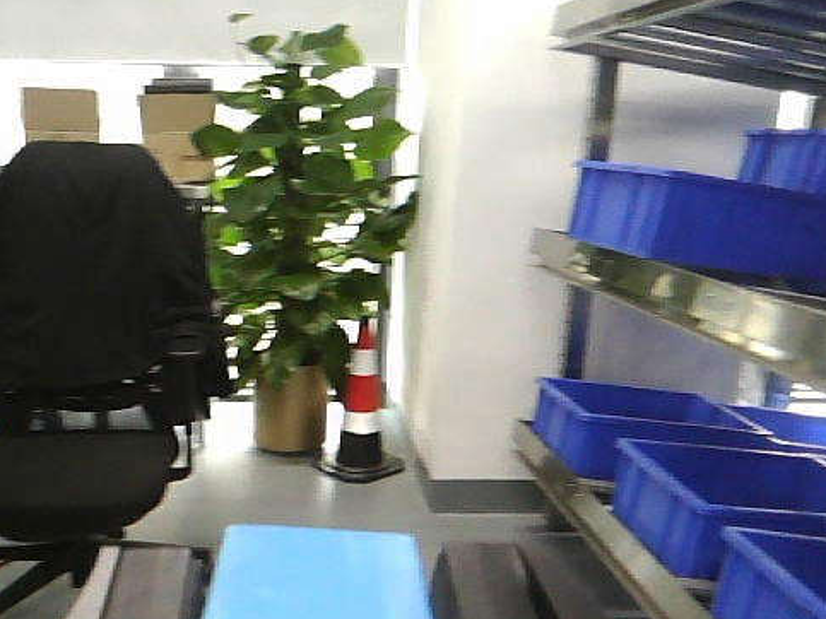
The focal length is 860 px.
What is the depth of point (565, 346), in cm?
236.2
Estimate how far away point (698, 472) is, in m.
1.824
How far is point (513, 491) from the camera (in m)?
2.559
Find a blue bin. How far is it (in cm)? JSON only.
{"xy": [785, 601], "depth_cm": 127.4}
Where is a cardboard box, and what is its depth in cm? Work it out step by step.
Position in the image: (57, 113)
Edge pixels: (23, 114), (98, 114)
Apparent size = 98 - 23 = 75 px
Actual size: about 22.5 cm
Depth = focal length * actual size / apparent size = 860 * 22.5 / 75 = 258.0 cm
